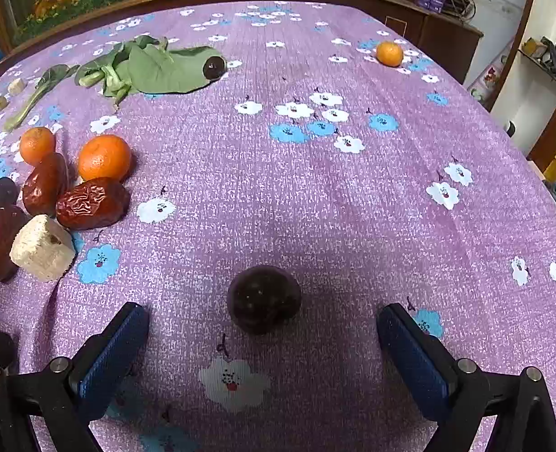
the spot at pixel [219, 353] depth: 10.3cm.
the spot at pixel [187, 445] camera range: 7.9cm.
measured depth of the spot at pixel [293, 89]: 21.8cm.
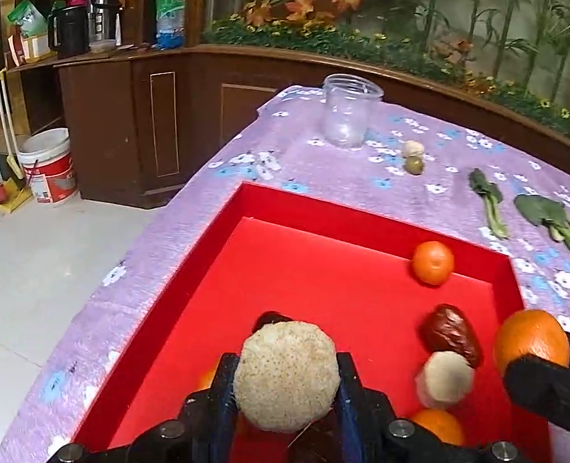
the spot at pixel [121, 32] depth: 126.0cm.
the spot at pixel [559, 306] camera range: 24.8cm.
measured depth of the spot at pixel [494, 91]: 111.3cm.
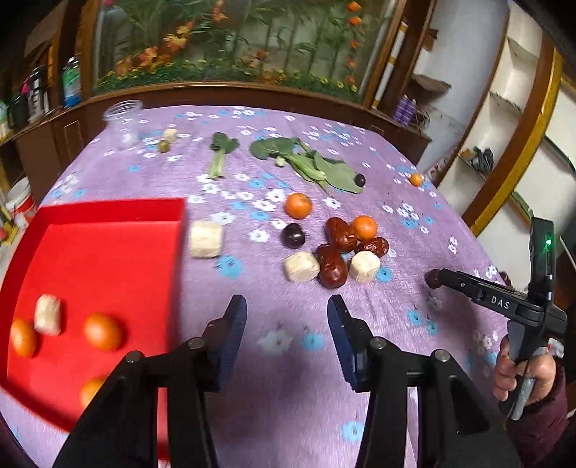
the spot at pixel [437, 258] depth: 29.7cm.
the spot at pixel [372, 267] camera range: 22.0cm.
measured depth of the spot at pixel [386, 230]: 30.8cm.
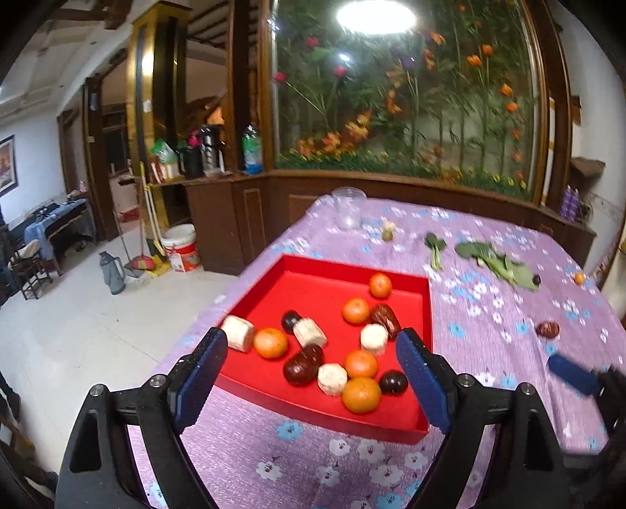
the spot at pixel [137, 268] depth: 177.8cm.
the spot at pixel [272, 456] camera range: 15.4cm.
measured depth of the spot at pixel [411, 331]: 10.2cm.
